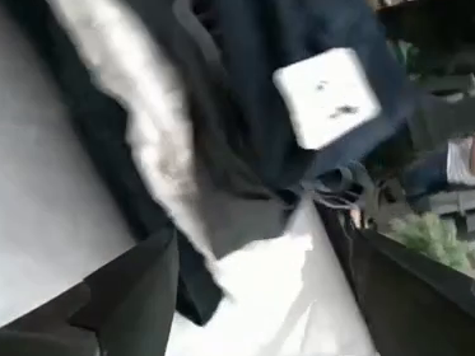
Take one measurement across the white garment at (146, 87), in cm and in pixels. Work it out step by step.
Physical size ≈ 3.2 cm
Edges: (119, 102), (175, 72)
Size in the image = √((175 - 119)² + (102 - 72)²) = 64 px
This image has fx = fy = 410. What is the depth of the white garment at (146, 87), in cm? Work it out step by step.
Distance = focal length × physical size / size in the image = 410 × 3.2 / 64 = 20.5 cm
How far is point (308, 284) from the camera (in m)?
0.502
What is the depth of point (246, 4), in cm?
18.2
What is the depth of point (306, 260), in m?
0.511
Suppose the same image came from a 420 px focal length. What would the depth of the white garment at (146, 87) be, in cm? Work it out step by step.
Distance = focal length × physical size / size in the image = 420 × 3.2 / 64 = 21.0 cm
